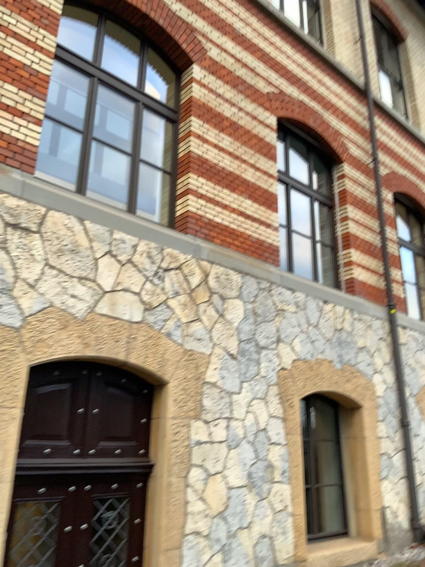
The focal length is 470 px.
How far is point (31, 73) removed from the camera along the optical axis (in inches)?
171

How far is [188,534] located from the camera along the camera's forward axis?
4.14 m

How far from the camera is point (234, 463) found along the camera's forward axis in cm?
470

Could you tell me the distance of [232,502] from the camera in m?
4.56

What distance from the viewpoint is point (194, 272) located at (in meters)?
4.96

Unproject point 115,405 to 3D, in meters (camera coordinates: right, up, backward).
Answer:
(-0.88, -1.16, -4.29)

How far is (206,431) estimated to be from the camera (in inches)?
179

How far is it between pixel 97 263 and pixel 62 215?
1.70 feet

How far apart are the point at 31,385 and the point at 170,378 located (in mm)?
1256

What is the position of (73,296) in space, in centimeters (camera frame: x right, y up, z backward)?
(-117, -16, -397)

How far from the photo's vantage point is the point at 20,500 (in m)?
3.54

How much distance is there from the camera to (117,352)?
4125 mm

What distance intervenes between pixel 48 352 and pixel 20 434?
0.65 meters

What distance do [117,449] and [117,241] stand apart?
1.88 m

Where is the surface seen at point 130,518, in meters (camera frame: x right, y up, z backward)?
(-0.71, -2.11, -4.12)

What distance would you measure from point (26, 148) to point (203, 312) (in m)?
2.30

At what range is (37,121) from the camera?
169 inches
